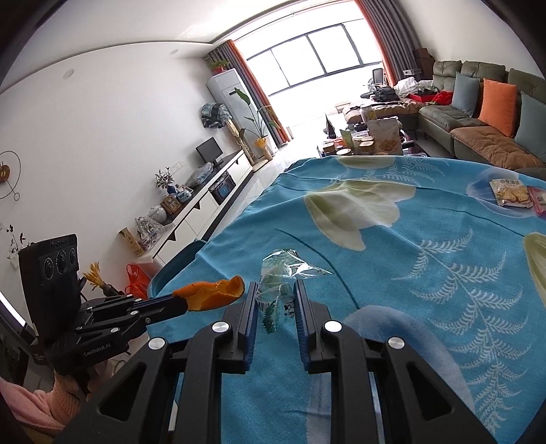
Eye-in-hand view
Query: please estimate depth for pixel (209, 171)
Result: About 242.4 cm.
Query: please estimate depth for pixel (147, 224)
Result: About 167.8 cm.
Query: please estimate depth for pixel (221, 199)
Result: About 231.1 cm.
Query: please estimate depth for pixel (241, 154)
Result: About 286.0 cm.
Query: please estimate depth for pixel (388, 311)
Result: About 14.3 cm.
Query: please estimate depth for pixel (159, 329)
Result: About 23.2 cm.
